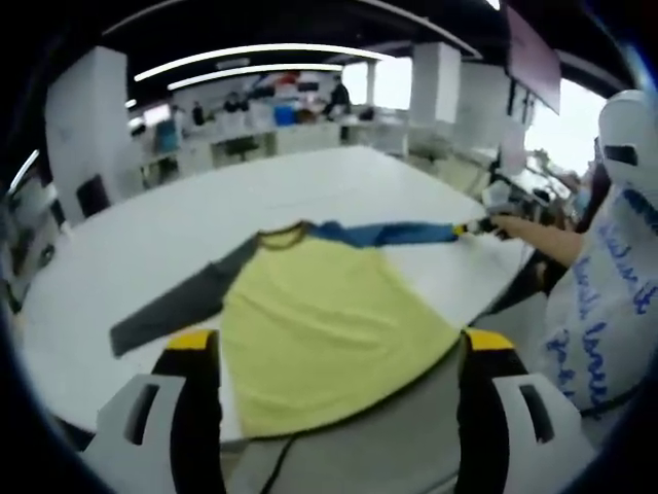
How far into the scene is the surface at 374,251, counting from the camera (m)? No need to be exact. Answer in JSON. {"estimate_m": 0.48}
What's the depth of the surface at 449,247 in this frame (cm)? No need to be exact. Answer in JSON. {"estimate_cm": 52}
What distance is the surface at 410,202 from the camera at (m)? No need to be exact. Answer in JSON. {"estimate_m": 0.72}
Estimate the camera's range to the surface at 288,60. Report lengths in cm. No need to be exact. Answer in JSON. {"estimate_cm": 412}
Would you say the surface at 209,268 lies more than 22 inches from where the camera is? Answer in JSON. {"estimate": false}
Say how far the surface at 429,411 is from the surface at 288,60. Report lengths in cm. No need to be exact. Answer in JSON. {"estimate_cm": 640}
